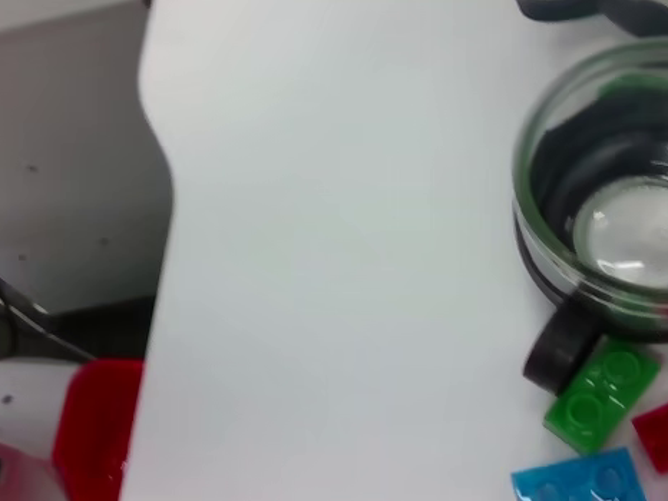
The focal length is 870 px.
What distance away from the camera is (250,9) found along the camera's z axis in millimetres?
334

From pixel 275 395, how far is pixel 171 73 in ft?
0.445

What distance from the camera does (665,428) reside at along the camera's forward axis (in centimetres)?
23.9

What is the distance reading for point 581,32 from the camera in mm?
300

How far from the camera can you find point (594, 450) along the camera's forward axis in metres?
0.237

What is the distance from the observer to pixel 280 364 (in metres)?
0.272

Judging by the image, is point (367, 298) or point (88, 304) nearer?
point (367, 298)

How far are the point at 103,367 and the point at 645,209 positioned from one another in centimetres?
56.3

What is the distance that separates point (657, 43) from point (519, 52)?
6.4 cm

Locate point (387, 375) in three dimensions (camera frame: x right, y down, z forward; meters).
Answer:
(0.016, 0.038, 0.264)

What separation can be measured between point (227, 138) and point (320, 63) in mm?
44

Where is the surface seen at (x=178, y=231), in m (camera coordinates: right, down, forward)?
(-0.054, -0.007, 0.300)

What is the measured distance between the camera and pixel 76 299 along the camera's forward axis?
101.4 centimetres

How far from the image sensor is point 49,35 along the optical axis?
63.3cm

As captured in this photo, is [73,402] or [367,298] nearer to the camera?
[367,298]

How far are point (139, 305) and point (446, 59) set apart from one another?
2.582 ft

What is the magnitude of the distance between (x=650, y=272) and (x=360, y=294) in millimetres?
86

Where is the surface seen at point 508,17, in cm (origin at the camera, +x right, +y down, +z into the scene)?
(6.1, -8.2, 30.8)

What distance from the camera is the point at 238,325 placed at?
11.03 inches

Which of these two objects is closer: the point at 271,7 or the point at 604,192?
the point at 604,192

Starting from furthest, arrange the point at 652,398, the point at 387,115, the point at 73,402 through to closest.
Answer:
the point at 73,402
the point at 387,115
the point at 652,398

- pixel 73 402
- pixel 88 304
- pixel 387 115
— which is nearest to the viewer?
pixel 387 115

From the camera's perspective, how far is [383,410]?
0.260 m
